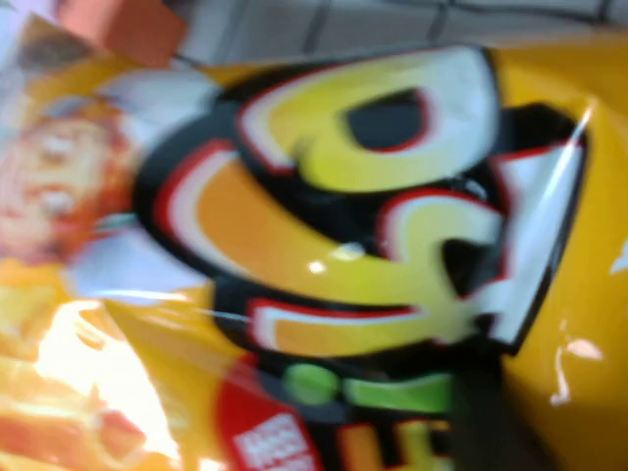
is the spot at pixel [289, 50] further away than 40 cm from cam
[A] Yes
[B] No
B
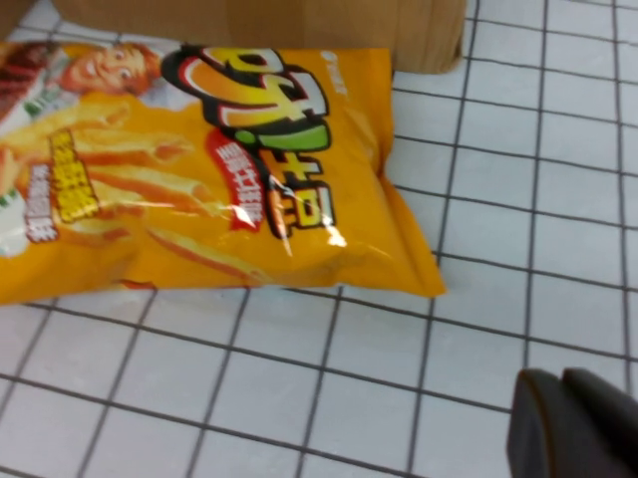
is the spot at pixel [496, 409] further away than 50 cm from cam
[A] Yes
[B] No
B
